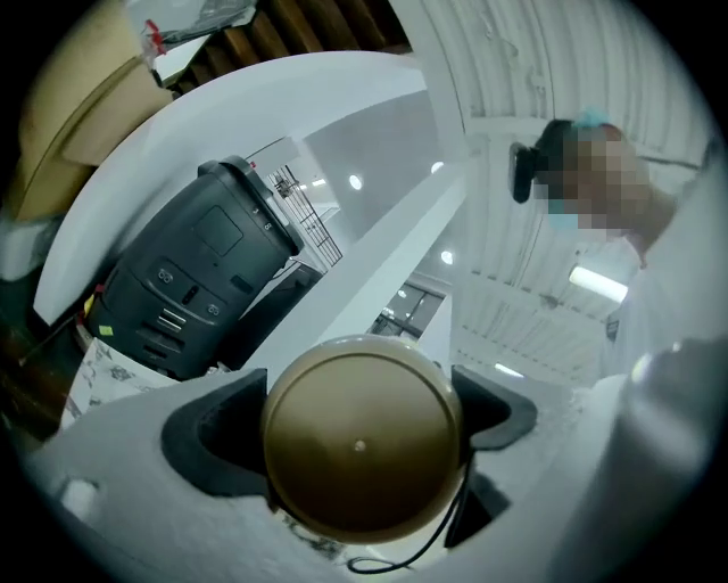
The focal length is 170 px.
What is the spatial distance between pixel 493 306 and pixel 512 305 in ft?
1.123

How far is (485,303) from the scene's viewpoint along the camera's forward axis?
2416 mm

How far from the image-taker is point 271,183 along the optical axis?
4.528 metres

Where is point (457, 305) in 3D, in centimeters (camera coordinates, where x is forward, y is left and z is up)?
(281.2, -167.4, -32.6)

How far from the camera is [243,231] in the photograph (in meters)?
0.558

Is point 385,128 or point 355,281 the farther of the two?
point 385,128

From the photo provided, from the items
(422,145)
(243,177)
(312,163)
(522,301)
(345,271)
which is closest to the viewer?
(243,177)

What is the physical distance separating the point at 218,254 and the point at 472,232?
83.17 inches

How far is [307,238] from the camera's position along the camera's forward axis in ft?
18.829

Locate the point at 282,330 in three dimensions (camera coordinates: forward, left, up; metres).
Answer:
(0.664, 0.337, -0.181)

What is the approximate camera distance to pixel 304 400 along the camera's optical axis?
7.7 cm

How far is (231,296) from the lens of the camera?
613mm

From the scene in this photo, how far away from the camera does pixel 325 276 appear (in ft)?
2.541

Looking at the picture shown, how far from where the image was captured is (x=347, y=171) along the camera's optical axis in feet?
12.889

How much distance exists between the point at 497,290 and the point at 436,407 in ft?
8.875

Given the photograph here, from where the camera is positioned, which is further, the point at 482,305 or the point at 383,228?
the point at 482,305

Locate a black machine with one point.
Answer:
(193, 273)

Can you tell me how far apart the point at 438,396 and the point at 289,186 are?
6769 mm
